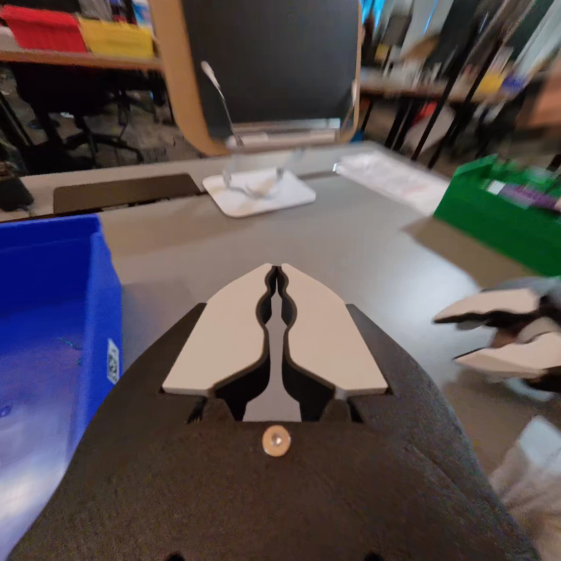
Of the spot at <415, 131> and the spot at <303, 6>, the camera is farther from the spot at <415, 131>.
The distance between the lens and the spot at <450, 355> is 30.6 cm.
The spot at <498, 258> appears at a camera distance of 46.8 cm.
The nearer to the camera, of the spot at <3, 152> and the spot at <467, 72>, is the spot at <3, 152>.
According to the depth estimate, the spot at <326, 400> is 6.7 cm from the camera.
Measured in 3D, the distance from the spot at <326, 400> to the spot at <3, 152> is 191.7 cm.
